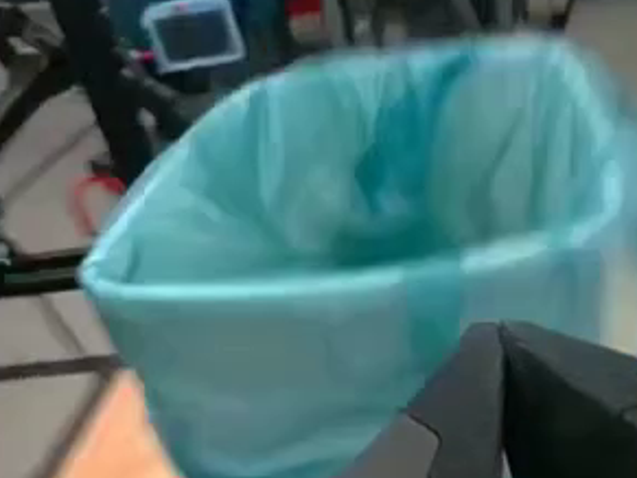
Assess if the point at x=508, y=365 is at a larger distance from the camera than the point at x=624, y=213. No.
Find out if the bin at x=381, y=343 is farther than 500 millimetres from the camera No.
What's the range from the camera to the point at x=320, y=323? Use a full sentence. Relative to the camera, the point at x=320, y=323 sits at a depth of 205 millimetres.
Give me the range from the camera to the point at x=522, y=426. Use a full sentence. Along the camera's viewing axis, the point at x=522, y=426 is 85 millimetres out.
Find the distance between the point at x=379, y=476 and the camera. Use a full sentence. The camera sees the point at x=379, y=476 at a depth of 61 millimetres.
The bin at x=381, y=343 to the point at x=342, y=191, how far? Use a full sentence. As the crow flies, the bin at x=381, y=343 to the point at x=342, y=191 is 164 millimetres.
Need depth of the point at x=425, y=93 from the camera. Use a full sentence. The range from the camera to the point at x=425, y=93 is 338 millimetres.
What's the camera's distance to the point at x=342, y=191? Use a full sentence. The point at x=342, y=191 is at a depth of 358 millimetres.
